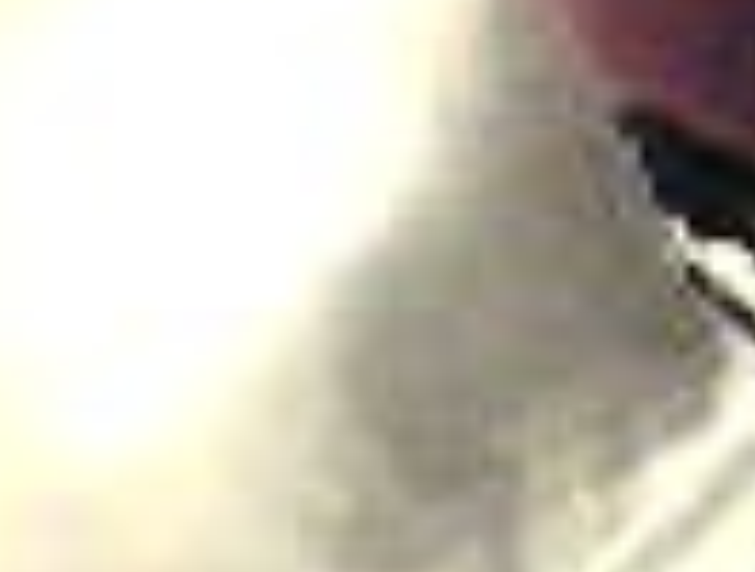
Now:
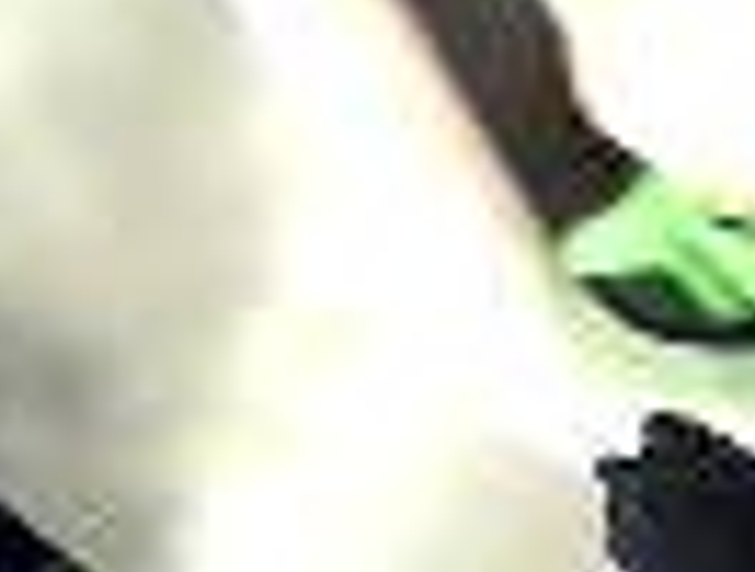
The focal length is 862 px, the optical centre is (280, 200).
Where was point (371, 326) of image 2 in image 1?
out of view
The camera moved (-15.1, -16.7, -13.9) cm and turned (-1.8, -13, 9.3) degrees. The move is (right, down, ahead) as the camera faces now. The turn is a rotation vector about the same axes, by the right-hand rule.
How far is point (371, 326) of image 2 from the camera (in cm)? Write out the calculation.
Match in image 1: out of view, so can't triangulate
Estimated depth ≈ 30.9 cm
